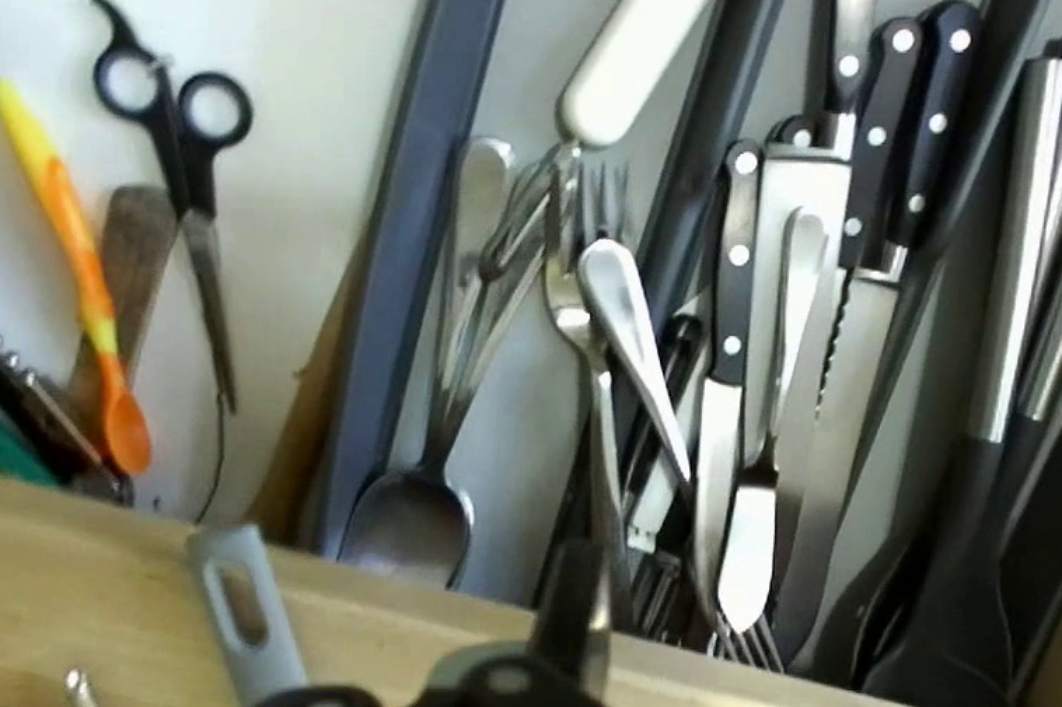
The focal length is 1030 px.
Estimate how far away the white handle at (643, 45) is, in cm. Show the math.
Physical size: about 3.0 cm
Opposite edges: (606, 21), (670, 63)
Apparent size = sqrt((670 - 606)^2 + (63 - 21)^2) = 77 px
Distance from the camera = focal length * physical size / apparent size = 1030 * 3.0 / 77 = 40.1 cm
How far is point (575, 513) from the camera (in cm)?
48.5
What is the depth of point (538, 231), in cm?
43.9
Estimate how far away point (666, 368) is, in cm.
45.9
